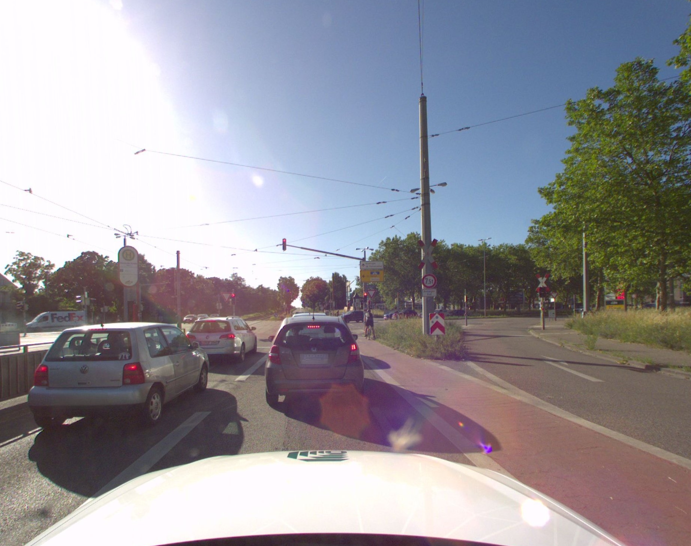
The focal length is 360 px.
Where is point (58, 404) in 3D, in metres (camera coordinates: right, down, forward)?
(-3.68, 1.65, 4.17)

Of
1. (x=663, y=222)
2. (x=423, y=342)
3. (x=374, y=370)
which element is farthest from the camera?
(x=663, y=222)

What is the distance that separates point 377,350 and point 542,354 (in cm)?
580

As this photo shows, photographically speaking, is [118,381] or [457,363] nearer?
[118,381]

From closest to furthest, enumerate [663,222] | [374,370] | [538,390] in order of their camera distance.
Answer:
[538,390] < [374,370] < [663,222]

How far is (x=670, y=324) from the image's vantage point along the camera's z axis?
14614mm

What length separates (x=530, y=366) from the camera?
10.6 metres

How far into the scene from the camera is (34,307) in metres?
47.7

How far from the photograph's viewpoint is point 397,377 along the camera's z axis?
8.59 meters

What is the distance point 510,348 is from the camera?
15.7 meters

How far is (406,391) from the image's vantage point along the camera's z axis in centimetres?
699

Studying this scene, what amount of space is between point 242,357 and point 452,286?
74.8 metres

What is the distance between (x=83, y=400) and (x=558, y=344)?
60.7 feet

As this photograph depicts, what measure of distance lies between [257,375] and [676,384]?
915cm

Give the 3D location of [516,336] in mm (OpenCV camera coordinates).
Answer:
(9928, 3769, 22222)

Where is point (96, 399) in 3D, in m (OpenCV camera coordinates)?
(-3.30, 1.64, 4.37)

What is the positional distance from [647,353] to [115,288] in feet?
233

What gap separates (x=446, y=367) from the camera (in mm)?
10223

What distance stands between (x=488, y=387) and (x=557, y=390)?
4.09 ft

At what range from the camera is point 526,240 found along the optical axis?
5194 centimetres

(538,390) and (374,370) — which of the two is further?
(374,370)

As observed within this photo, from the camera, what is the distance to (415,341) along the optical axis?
13.6 meters

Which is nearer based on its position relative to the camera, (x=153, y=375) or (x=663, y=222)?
(x=153, y=375)
